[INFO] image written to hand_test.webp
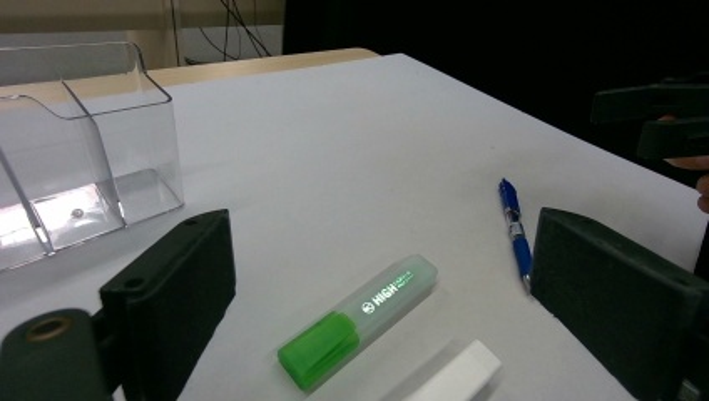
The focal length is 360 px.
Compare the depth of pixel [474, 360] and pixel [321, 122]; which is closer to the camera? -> That would be pixel [474, 360].
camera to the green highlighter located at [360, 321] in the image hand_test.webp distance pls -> Maybe 21.1 cm.
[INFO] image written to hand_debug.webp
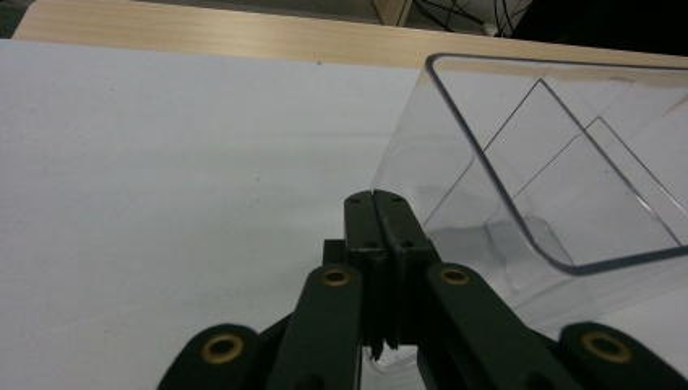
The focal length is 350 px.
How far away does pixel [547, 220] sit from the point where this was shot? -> Looks like 21.5 cm.
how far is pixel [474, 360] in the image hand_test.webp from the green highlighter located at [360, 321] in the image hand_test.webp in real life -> That's roughly 6.6 cm.
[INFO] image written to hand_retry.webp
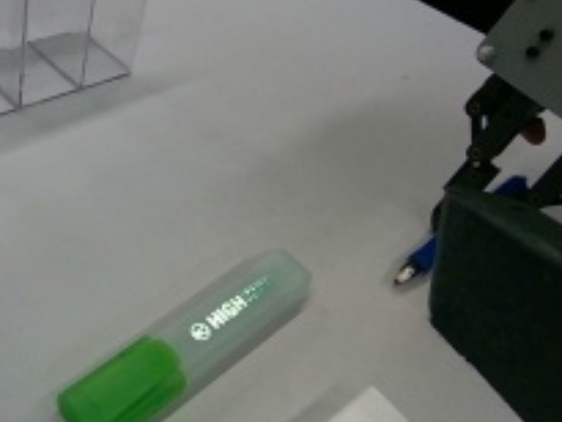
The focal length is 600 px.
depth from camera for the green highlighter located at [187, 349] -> Somewhere near 22.0 cm.
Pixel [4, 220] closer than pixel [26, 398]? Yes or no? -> No
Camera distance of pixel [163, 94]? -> It's about 35.7 cm away.
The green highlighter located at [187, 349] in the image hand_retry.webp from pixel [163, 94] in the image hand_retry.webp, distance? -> Close to 18.7 cm.
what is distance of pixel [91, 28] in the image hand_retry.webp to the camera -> It's about 30.4 cm away.
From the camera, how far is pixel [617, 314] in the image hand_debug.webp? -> It's 18.2 cm away.
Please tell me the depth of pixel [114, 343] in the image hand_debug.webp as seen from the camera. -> The camera is 12.7 cm from pixel [114, 343] in the image hand_debug.webp.
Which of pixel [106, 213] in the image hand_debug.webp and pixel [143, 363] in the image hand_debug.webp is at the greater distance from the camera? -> Farther: pixel [106, 213] in the image hand_debug.webp
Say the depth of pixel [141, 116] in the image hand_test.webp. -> I'd say 21.0 cm.
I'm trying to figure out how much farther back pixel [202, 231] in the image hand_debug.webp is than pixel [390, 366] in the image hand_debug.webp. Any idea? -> Just about 2.4 cm.
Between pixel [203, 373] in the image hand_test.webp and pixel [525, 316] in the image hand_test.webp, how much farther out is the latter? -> My estimate is 6.8 cm.
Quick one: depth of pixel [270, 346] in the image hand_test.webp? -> It's roughly 20.3 cm from the lens.
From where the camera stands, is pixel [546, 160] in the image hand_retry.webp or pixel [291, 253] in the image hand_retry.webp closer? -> Pixel [291, 253] in the image hand_retry.webp is closer to the camera.
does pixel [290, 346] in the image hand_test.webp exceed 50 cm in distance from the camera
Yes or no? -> No
